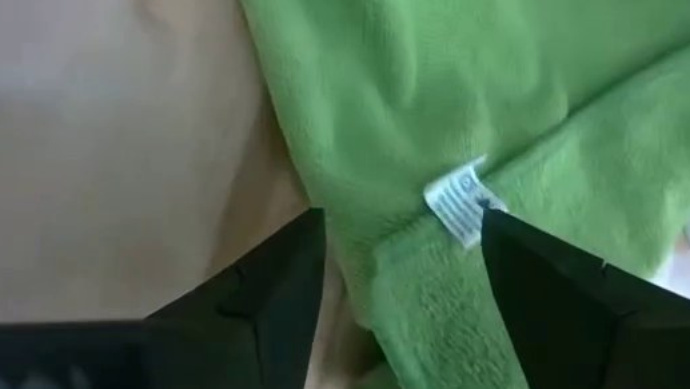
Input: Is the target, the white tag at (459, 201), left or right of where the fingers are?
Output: The white tag at (459, 201)? right.
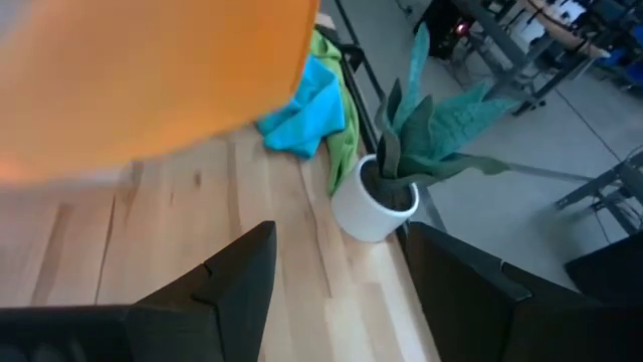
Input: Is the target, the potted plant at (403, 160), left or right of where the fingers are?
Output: The potted plant at (403, 160)? right.
